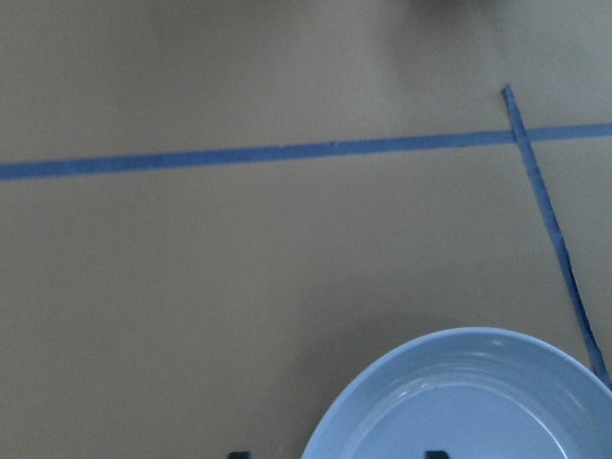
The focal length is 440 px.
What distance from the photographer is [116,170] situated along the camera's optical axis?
0.797 ft

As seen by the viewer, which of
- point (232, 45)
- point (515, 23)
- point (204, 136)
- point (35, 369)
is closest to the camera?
point (35, 369)

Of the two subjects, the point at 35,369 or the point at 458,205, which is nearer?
the point at 35,369

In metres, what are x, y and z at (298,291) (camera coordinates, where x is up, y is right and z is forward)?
(-0.033, -0.004, 0.245)

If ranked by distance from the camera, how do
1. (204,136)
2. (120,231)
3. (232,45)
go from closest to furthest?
1. (120,231)
2. (204,136)
3. (232,45)

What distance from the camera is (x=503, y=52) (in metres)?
0.33

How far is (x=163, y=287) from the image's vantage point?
231 millimetres

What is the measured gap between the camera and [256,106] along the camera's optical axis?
27.2 centimetres

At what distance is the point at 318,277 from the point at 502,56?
0.22 metres

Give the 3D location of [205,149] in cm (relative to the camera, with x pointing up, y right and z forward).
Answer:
(4.8, -5.8, 25.7)

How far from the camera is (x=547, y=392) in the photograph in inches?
9.65

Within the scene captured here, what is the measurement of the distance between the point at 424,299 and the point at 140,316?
0.513 ft

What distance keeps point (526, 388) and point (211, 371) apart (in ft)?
0.56

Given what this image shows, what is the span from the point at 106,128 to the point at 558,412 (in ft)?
0.97

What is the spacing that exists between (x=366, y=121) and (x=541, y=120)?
5.19 inches

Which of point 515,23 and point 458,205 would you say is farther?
point 515,23

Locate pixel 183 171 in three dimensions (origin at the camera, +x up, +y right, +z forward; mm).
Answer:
(34, -69, 251)

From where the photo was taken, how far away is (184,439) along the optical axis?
0.699 ft

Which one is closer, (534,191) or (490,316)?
(490,316)

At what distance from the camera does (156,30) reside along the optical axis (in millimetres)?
273

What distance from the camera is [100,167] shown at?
0.24m

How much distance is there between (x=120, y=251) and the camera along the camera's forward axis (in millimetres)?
231

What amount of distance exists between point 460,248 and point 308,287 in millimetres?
100
